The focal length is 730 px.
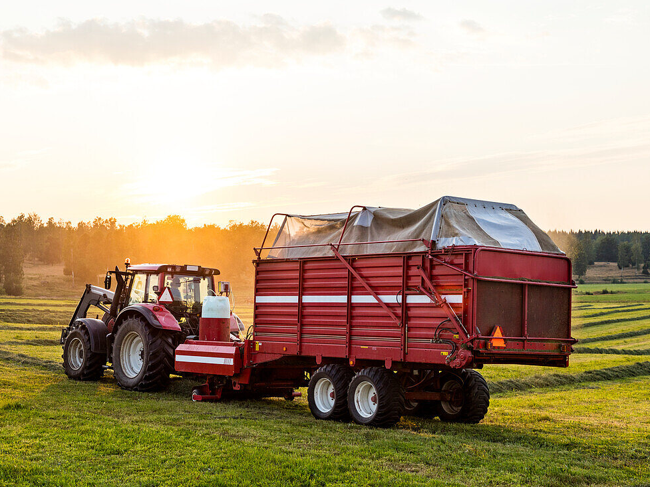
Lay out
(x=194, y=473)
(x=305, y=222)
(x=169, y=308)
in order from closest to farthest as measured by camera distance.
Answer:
(x=194, y=473)
(x=305, y=222)
(x=169, y=308)

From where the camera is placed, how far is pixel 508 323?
455 inches

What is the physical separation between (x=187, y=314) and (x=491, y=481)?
10432mm

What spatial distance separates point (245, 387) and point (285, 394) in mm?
1054

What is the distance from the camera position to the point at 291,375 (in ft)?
51.5

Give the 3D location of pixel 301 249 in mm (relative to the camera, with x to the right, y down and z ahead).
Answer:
(-455, 118, 14240)

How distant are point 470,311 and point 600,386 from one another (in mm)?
11205

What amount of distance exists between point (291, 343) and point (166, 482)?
20.0 feet

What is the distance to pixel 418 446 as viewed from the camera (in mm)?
10244

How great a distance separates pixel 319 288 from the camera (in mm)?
13619

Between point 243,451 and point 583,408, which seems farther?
point 583,408

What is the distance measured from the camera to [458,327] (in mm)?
11042

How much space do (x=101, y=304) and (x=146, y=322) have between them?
440 cm

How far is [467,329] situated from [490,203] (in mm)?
3051

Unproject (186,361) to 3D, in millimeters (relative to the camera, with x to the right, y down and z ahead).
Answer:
(-2951, 2513, 15563)

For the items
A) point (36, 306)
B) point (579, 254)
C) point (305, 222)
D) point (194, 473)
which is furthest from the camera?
point (579, 254)

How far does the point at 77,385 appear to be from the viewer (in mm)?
16560

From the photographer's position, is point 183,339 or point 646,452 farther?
point 183,339

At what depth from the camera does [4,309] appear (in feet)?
162

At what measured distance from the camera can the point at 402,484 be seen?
7.98 m

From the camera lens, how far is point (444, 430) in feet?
39.7

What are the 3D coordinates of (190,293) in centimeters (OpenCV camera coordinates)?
(-326, 121, 1768)

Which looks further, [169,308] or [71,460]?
[169,308]
